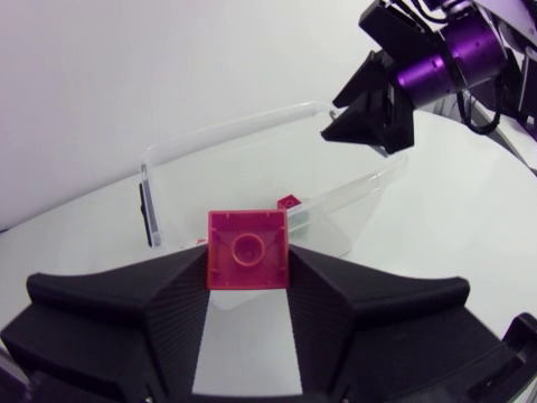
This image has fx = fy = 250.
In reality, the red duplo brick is 32mm wide.
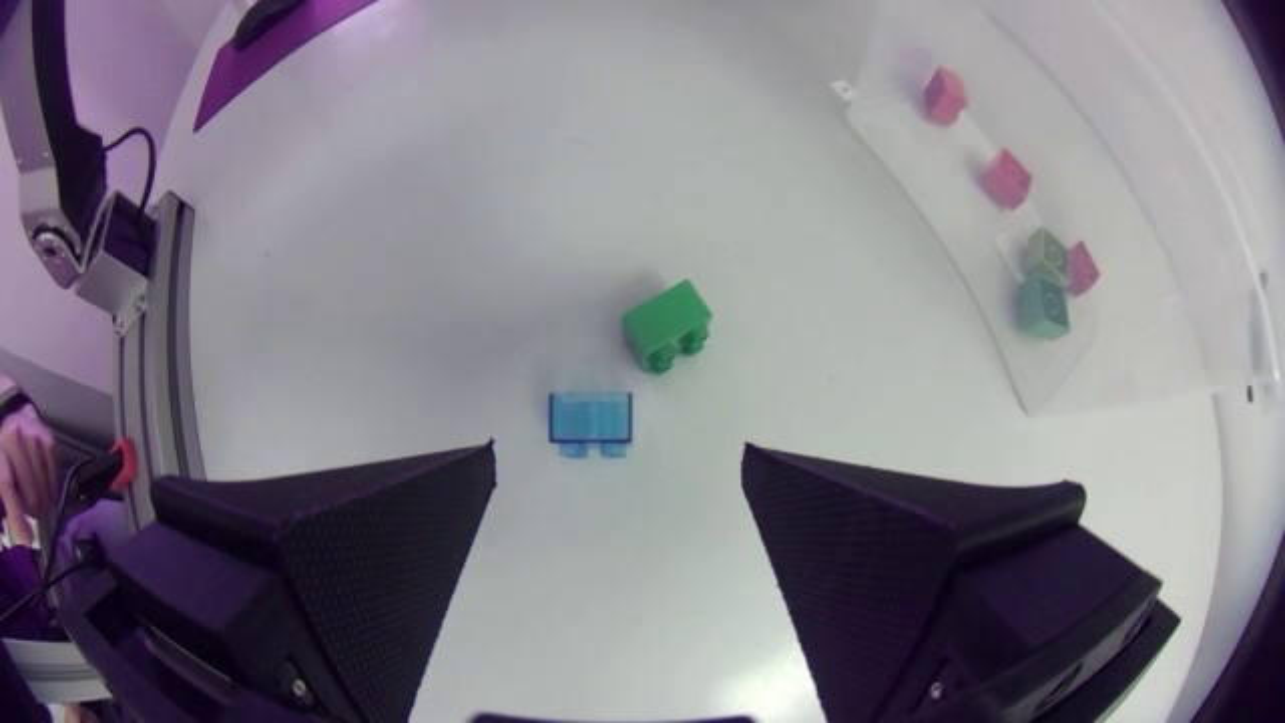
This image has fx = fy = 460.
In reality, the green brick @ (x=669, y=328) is 35mm wide.
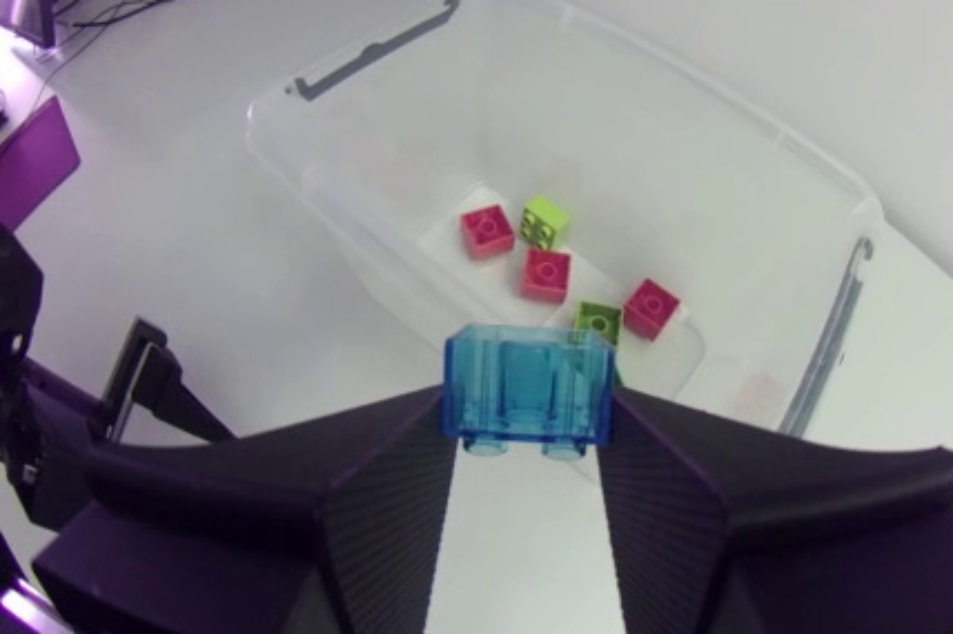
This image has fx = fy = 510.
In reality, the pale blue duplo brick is 22mm wide.
